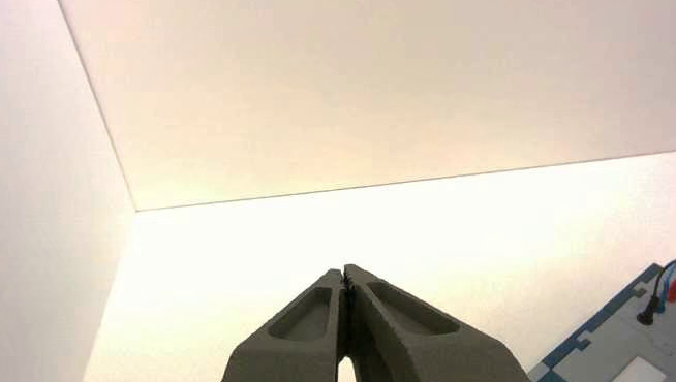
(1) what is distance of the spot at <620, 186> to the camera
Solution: approximately 711 millimeters
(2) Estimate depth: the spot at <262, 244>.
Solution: approximately 657 millimeters
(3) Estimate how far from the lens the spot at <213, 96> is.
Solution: approximately 622 millimeters
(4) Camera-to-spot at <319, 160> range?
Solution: approximately 702 millimeters
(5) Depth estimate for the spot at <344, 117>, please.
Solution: approximately 660 millimeters
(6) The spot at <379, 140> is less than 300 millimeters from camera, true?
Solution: no
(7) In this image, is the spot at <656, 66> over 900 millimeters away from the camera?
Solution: no
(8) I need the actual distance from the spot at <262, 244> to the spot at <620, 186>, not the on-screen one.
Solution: approximately 556 millimeters
